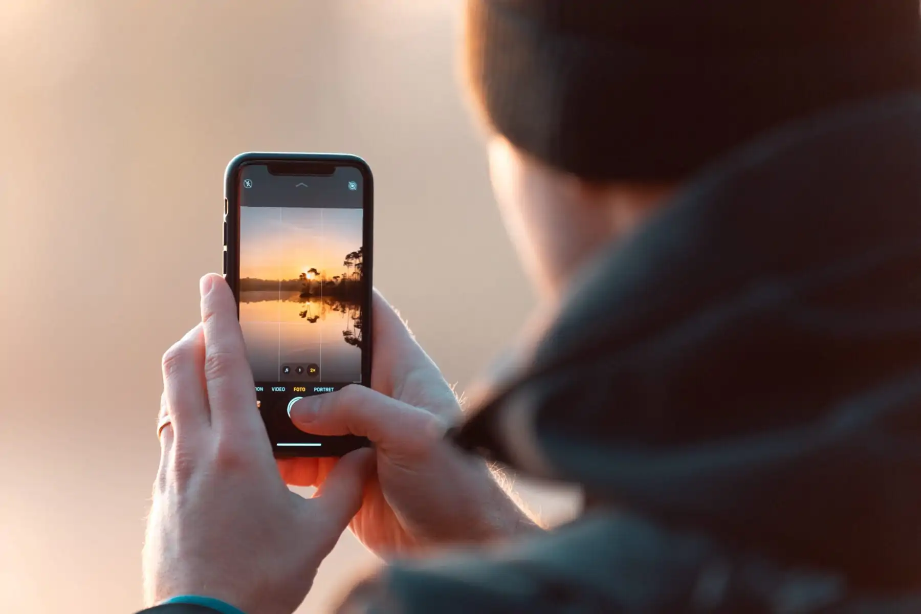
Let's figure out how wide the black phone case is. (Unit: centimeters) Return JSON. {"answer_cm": 7.0}
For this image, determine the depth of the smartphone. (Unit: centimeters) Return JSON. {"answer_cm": 64.7}
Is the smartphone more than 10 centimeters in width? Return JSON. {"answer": false}
